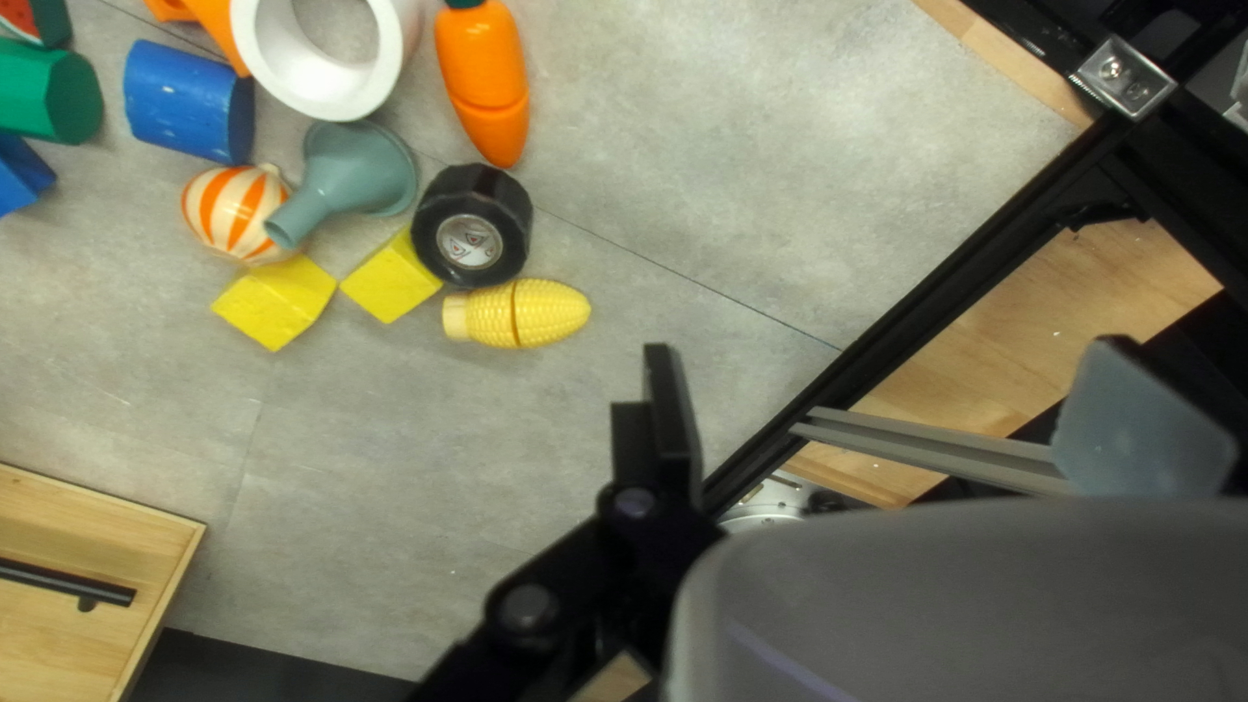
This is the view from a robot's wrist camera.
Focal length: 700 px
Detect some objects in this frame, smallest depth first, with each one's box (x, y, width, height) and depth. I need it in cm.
white ring: [231, 0, 191, 122], 26.9 cm
orange toy carrot: [435, 0, 93, 168], 27.5 cm
blue block: [123, 40, 131, 125], 29.4 cm
green cylinder block: [0, 39, 103, 105], 30.8 cm
orange striped ball: [181, 164, 113, 101], 31.3 cm
black tape roll: [411, 164, 121, 125], 33.2 cm
yellow block: [341, 228, 102, 96], 35.5 cm
yellow block: [211, 255, 126, 96], 37.1 cm

